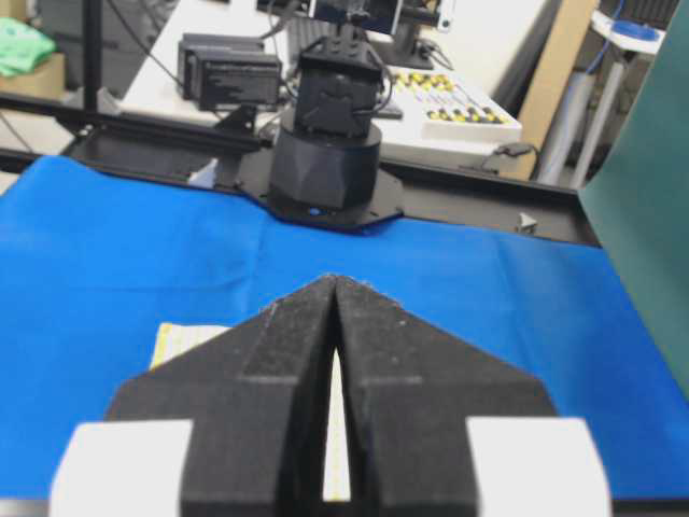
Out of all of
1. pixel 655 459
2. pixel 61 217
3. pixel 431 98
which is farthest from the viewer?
pixel 431 98

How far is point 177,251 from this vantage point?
2.276ft

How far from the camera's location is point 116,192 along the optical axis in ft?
2.56

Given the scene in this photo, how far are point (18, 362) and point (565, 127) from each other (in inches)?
95.84

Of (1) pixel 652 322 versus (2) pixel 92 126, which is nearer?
(1) pixel 652 322

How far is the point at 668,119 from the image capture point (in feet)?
2.05

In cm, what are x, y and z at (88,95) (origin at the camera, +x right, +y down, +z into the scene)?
(-36.4, -25.1, 101.3)

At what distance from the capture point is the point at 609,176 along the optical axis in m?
0.73

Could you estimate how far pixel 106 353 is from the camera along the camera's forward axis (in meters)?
0.56

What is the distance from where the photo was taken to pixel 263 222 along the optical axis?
2.520 ft

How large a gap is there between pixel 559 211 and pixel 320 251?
0.38m

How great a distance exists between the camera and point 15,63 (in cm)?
247.2

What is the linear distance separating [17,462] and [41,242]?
0.904 ft

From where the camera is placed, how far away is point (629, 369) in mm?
636

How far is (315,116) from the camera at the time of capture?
2.280 feet

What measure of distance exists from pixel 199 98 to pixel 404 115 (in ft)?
1.06

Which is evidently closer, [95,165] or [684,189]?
[684,189]

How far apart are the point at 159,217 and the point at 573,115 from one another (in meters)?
2.20

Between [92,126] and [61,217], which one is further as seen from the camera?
[92,126]

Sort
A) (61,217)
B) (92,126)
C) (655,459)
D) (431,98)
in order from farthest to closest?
(431,98)
(92,126)
(61,217)
(655,459)

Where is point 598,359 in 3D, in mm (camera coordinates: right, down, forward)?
(237, 83, 643)

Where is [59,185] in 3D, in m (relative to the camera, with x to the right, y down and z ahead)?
(-0.310, -0.092, 0.774)

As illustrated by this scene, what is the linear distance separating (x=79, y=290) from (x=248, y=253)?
0.17m
